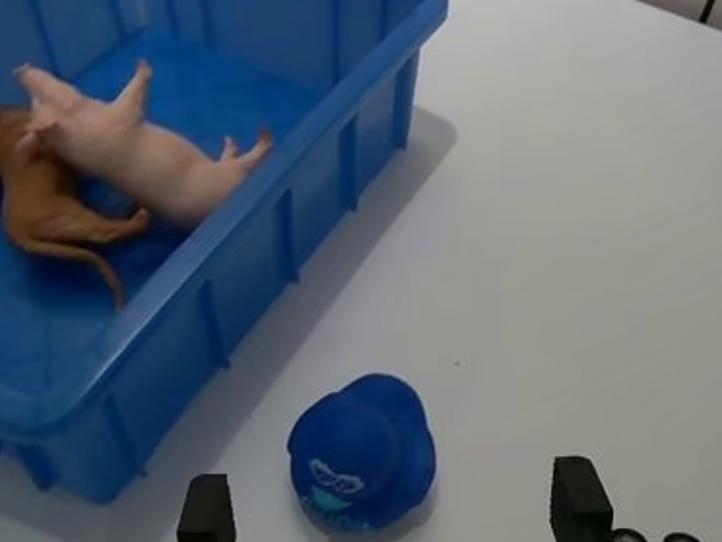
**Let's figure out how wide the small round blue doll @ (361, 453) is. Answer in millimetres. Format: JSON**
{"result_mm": 46}

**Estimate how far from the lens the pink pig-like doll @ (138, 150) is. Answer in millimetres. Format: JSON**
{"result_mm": 279}

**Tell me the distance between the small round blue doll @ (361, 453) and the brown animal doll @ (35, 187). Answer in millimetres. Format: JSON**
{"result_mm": 160}

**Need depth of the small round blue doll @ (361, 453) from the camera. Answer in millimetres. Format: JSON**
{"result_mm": 221}

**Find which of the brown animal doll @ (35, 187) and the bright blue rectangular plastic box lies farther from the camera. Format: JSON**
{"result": "bright blue rectangular plastic box"}

